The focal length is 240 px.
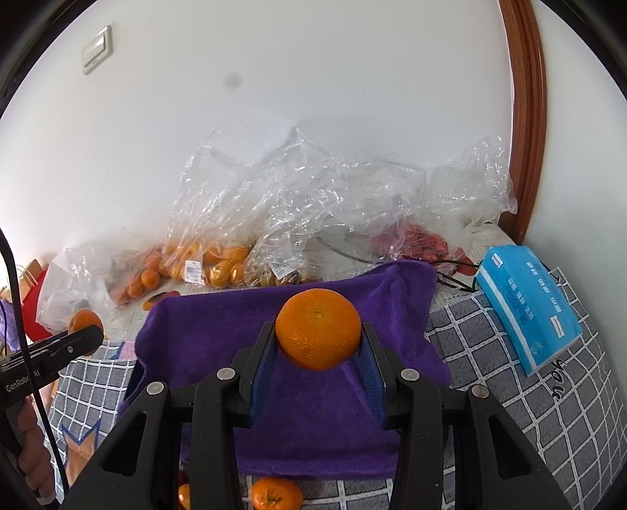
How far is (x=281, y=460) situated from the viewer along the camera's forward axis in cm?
14.8

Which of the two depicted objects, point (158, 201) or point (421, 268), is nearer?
point (421, 268)

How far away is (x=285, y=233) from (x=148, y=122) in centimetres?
32.4

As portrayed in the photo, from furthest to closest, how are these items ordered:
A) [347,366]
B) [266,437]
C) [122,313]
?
[122,313]
[347,366]
[266,437]

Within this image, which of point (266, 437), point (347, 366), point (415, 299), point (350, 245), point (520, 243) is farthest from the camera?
point (520, 243)

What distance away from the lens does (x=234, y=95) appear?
0.282 meters

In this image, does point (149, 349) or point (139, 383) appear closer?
point (139, 383)

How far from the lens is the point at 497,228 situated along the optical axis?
385mm

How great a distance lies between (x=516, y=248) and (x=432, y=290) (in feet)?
0.426

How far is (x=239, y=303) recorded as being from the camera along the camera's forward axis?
0.298 meters

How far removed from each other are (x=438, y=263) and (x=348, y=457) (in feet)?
0.854

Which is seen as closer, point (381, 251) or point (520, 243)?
point (381, 251)

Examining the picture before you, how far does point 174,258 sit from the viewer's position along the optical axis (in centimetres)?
37.1

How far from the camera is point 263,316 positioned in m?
0.298

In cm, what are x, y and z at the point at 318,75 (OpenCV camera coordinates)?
(0.0, -28.2, 27.3)

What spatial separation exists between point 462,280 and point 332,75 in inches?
13.79

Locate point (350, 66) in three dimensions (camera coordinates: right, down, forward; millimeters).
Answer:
(47, -298, 264)

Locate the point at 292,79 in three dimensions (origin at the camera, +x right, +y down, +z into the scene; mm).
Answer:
(-37, -277, 276)

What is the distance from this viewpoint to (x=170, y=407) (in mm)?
57

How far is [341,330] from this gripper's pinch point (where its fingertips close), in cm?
3.1

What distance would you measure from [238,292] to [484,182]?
15.24 inches

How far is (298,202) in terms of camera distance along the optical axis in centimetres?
28.8

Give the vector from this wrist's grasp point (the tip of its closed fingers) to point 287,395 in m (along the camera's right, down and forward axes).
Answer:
(-0.032, 0.092, 0.087)

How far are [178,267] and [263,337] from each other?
35.6 cm

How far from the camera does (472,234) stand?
350mm

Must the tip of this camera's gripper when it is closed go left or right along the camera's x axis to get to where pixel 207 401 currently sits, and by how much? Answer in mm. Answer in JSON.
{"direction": "left", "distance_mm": 34}

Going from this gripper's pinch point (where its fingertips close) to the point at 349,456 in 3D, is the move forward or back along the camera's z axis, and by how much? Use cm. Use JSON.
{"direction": "forward", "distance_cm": 3.2}
